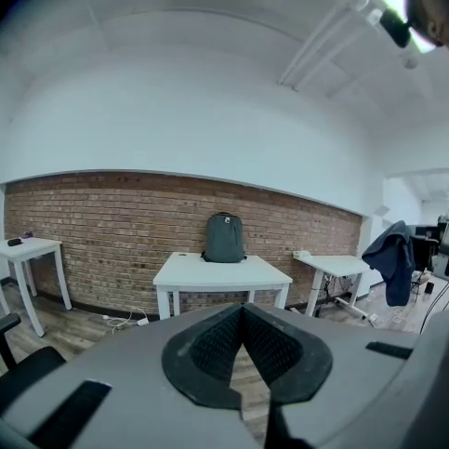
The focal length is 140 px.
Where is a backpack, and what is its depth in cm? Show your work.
Position in the image: (224, 246)
Edges: (206, 237), (242, 237)
Apparent size = 242 - 206 = 36 px
True size: about 27.2 cm
Distance from the camera = focal length * true size / apparent size = 140 * 27.2 / 36 = 105.8 cm
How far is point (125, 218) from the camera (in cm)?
103.1
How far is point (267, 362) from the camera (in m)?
0.073
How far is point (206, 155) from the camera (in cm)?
101.4
